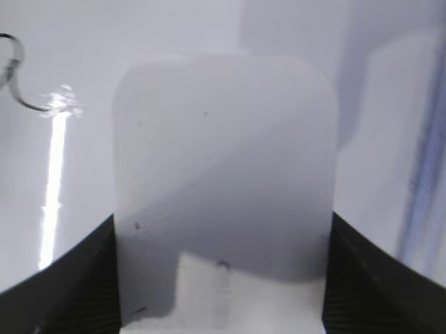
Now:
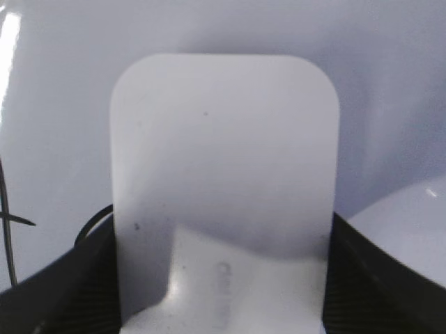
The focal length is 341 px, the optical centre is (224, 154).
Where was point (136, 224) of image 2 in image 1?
moved
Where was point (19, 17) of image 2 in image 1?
out of view
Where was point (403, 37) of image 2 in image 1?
out of view
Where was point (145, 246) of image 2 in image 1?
moved
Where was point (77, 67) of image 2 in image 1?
out of view
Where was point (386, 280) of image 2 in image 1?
on the gripper
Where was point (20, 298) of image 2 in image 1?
on the gripper
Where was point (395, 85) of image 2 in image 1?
out of view
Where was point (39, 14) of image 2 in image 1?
out of view
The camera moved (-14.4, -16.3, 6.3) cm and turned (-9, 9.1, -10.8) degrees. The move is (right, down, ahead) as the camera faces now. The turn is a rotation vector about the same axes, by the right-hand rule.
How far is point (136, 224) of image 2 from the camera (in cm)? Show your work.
Match in image 1: it moved, so can't triangulate
Estimated depth ~ 9.8 cm
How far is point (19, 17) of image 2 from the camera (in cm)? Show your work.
Match in image 1: out of view, so can't triangulate
Estimated depth ~ 11.9 cm
